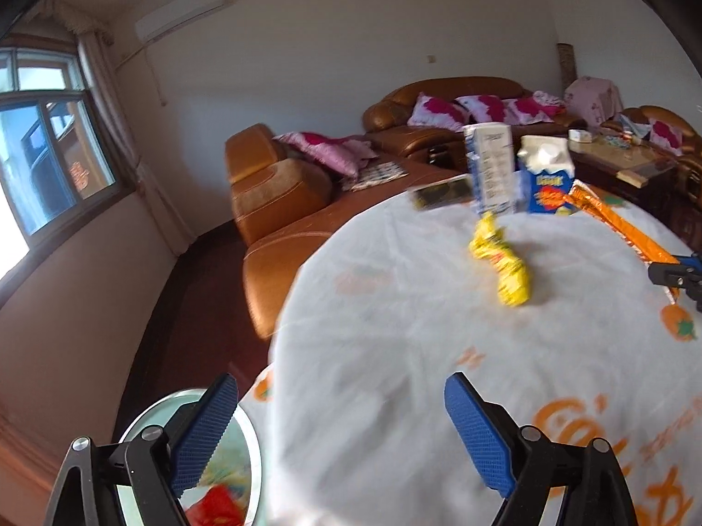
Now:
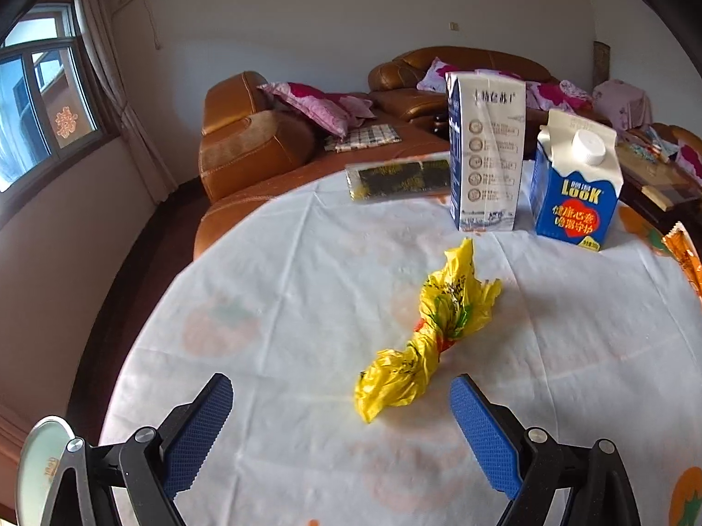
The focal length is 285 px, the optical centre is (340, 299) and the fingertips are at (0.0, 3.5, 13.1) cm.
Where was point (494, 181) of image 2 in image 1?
[500, 184]
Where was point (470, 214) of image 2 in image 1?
[489, 207]
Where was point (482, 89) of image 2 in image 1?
[488, 133]
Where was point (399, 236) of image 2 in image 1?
[452, 224]
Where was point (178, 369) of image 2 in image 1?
[345, 303]
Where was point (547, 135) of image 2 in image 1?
[524, 151]
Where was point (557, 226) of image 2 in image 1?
[539, 205]
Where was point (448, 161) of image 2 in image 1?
[467, 179]
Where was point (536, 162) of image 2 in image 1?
[520, 171]
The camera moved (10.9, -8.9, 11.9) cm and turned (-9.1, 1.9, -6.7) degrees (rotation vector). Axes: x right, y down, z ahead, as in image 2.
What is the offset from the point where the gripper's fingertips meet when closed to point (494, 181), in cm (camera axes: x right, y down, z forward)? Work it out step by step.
Same point in image 1: (500, 184)
Lens distortion: too large to triangulate
Estimated depth: about 18.8 cm
Right of the camera: about 12.3 cm
Down from the camera: about -9.4 cm
From the fingertips = (right, down, depth) - fingertips = (12.3, -9.4, 18.8) - (0.0, 3.5, 13.1) = (12.3, -12.9, 5.7) cm
Between the fingers? no
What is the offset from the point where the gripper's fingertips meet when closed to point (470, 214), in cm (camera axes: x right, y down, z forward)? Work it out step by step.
Same point in image 1: (489, 207)
Lens distortion: too large to triangulate
Estimated depth: about 21.4 cm
Right of the camera: about 11.0 cm
Down from the camera: about -7.1 cm
From the fingertips = (right, down, depth) - fingertips = (11.0, -7.1, 21.4) - (0.0, 3.5, 13.1) = (11.0, -10.6, 8.3) cm
Between the fingers? no
